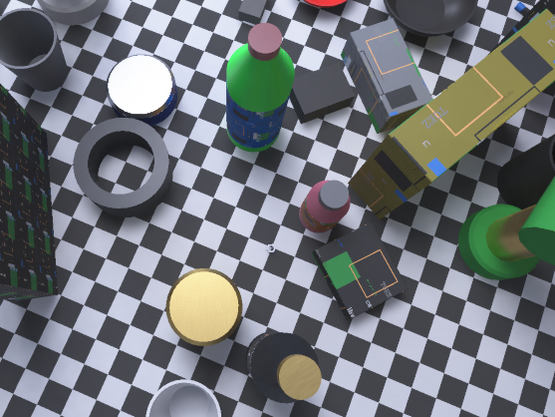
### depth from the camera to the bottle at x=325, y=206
Approximately 54cm.

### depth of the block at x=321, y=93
The camera is 63cm from the block at x=321, y=93.

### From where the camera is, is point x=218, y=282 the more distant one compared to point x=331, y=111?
Nope.

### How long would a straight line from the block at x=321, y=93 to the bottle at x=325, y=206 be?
Roughly 17cm.

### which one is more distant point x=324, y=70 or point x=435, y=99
Point x=324, y=70 is more distant.

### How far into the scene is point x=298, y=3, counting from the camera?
Depth: 69cm.

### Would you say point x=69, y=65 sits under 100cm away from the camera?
Yep.

